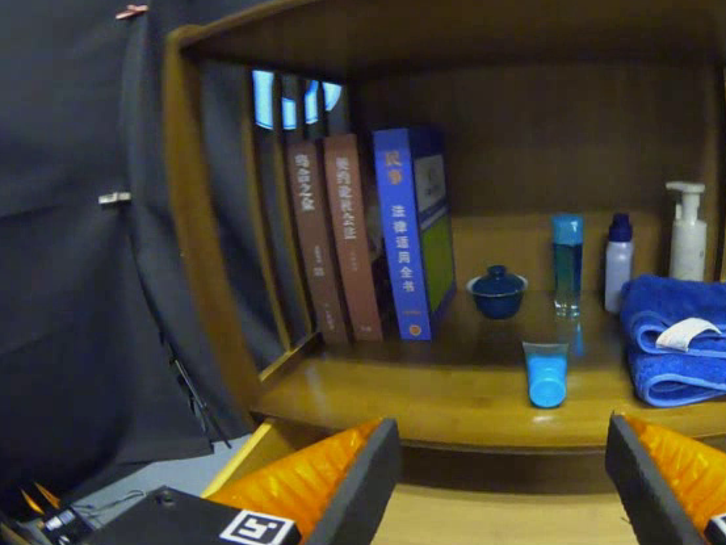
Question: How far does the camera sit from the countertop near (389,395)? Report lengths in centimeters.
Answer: 41.2

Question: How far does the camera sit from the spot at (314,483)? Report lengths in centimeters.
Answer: 10.6

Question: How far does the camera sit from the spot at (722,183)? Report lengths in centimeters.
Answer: 41.4

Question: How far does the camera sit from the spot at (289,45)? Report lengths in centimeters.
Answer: 35.3

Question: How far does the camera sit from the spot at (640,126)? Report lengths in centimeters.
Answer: 45.3

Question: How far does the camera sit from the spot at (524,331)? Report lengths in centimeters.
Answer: 48.9

